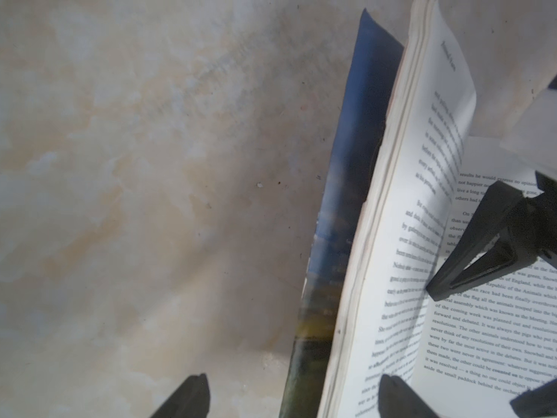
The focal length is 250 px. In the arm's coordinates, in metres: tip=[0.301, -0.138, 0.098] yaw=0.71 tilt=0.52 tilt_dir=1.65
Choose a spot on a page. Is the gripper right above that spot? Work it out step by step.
Page: pixel (499, 344)
Going straight down, the gripper lands at: (241, 300)
Offset right in the image ≈ 0.194 m
Offset up in the image ≈ -0.039 m
Image right, in the arm's axes = (cos(yaw), sin(yaw)) = (cos(0.71), sin(0.71)) = (0.758, 0.652)
Image up, in the arm's axes = (-sin(yaw), cos(yaw)) = (-0.652, 0.758)
Move = offset right · image right + offset up · image up = 0.194 · (0.758, 0.652) + (-0.039) · (-0.652, 0.758) = (0.172, 0.097) m
Target = tip + move = (0.301, -0.138) + (0.172, 0.097) = (0.473, -0.041) m
Length of the move = √(0.172² + 0.097²) = 0.197 m
Lined up (within 0.02 m)? 0.197 ≥ 0.02, so no
